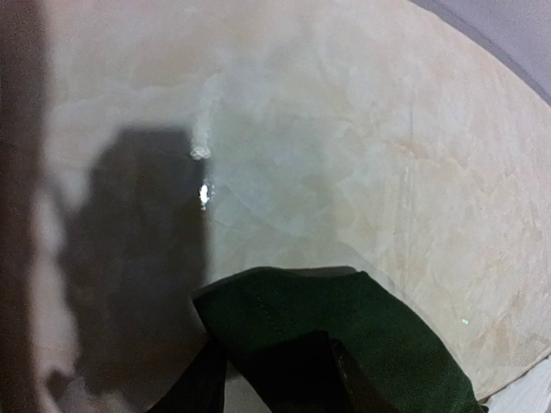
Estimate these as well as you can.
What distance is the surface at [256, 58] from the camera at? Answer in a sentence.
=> The distance from the camera to the surface at [256, 58] is 98 millimetres.
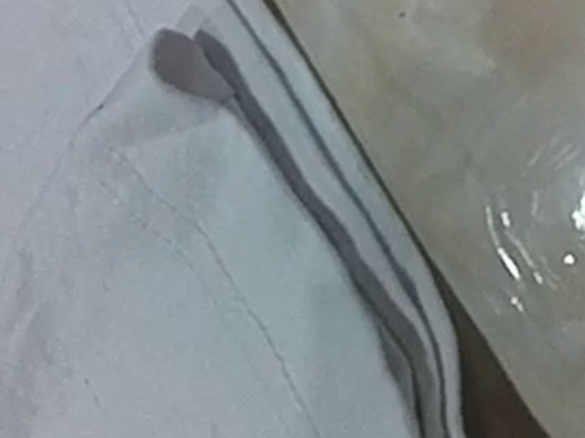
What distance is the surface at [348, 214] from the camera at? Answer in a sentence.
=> The distance from the camera to the surface at [348, 214] is 112 millimetres.
